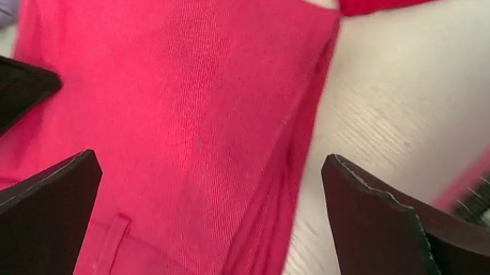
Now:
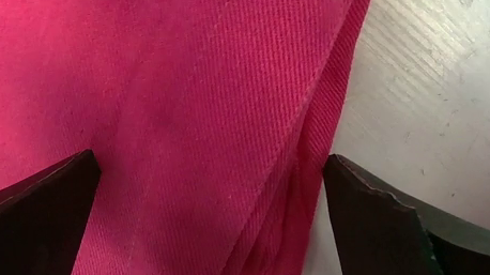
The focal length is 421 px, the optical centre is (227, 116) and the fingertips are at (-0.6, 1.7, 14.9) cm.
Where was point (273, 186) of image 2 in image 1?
[270, 172]
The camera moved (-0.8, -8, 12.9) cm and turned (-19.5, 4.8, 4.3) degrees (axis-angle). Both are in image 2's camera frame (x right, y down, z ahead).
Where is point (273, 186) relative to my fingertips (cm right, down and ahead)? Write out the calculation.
Same point in image 1: (270, 172)
Lens distortion: small
Corrected for the turn = (270, 172) rotated by (19.5, -4.8, -4.3) degrees = (233, 25)
Parallax in y = 25 - 186 = -161 px
Pixels from centre = 25 - 116 = -91 px
Depth = (focal length * move down - pixels from centre * move ahead) / parallax = (421 * (-8) - (-91) * 12.9) / (-161) = (-3368 - (-1173.9)) / (-161) = -2194.1 / (-161) = 13.6 cm
Right of the camera = (x - centre x) * depth / focal length = (273 - 227) * 13.6 / 421 = 1.5 cm
Down from the camera = (y - centre y) * depth / focal length = (186 - 116) * 13.6 / 421 = 2.3 cm
Offset = (right, down, depth) - fingertips = (1.5, 2.3, 13.6) - (-0.6, 1.7, 14.9) = (2.1, 0.6, -1.3) cm
Would closing now pinch that exact spot? maybe
